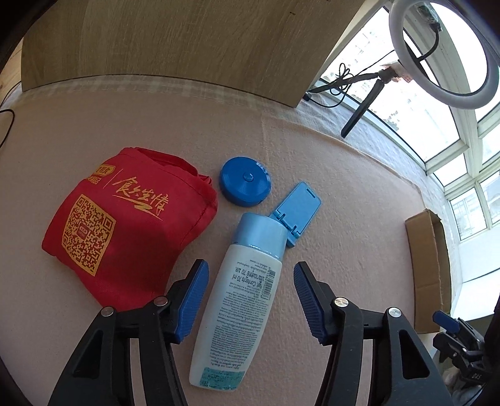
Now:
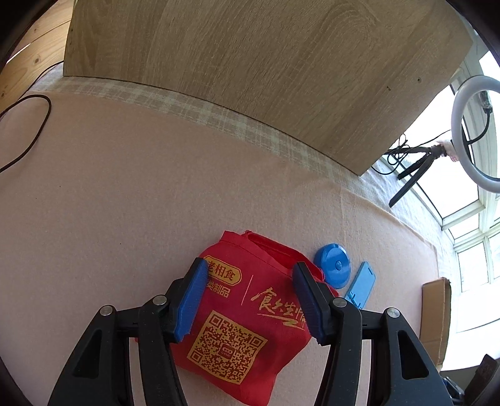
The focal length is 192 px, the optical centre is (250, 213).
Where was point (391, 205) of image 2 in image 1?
[343, 135]
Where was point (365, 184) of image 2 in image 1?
[304, 115]
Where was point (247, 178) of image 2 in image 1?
[152, 117]
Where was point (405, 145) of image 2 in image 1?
[346, 75]
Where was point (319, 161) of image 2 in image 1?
[238, 97]
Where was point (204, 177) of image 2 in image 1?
[115, 124]
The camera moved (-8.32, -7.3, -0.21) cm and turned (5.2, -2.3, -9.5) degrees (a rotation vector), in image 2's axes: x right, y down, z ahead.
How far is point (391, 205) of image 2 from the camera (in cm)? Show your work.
Same point in image 1: (343, 135)
Lens distortion: too large to triangulate
Depth ≈ 33.2 cm
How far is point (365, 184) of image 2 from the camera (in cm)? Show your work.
Same point in image 1: (304, 115)
Lens distortion: too large to triangulate
Depth ≈ 31.1 cm
